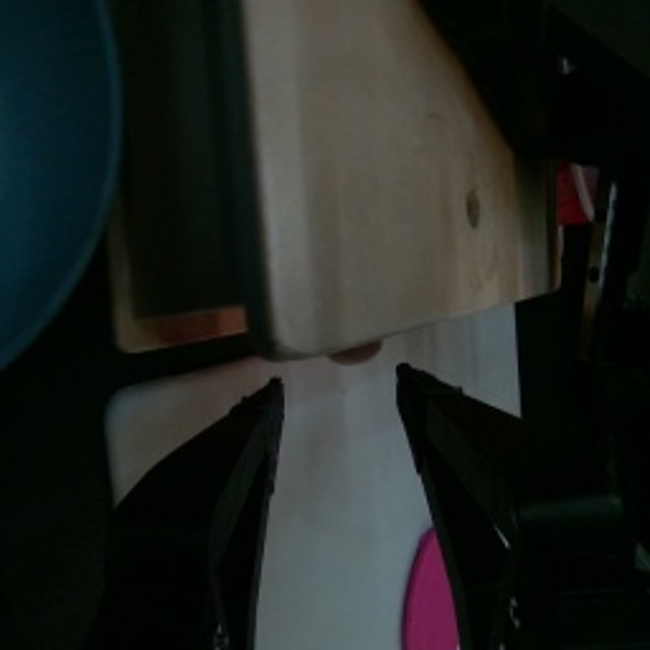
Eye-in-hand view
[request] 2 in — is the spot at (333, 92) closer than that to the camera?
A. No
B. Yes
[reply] A
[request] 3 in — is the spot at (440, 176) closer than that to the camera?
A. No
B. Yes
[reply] A
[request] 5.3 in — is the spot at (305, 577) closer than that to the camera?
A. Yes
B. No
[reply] B
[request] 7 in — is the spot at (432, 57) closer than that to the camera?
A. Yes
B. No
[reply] A
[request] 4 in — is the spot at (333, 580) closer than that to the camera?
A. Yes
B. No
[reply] B
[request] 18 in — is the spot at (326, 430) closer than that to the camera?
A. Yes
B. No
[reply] A
